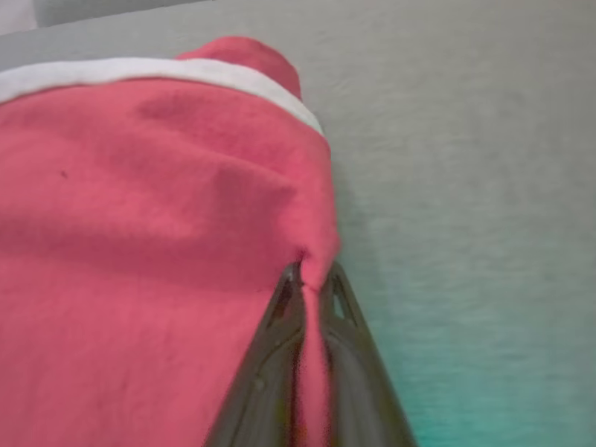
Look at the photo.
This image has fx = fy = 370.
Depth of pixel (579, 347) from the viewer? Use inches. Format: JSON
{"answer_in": 4.3}
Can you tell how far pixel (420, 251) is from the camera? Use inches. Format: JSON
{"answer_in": 5.2}
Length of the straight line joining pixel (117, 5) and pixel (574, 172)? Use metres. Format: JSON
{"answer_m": 0.466}
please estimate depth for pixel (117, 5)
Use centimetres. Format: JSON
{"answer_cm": 41.5}
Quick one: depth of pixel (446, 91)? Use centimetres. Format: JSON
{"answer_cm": 17.8}
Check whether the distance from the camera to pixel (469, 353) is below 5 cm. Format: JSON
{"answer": false}
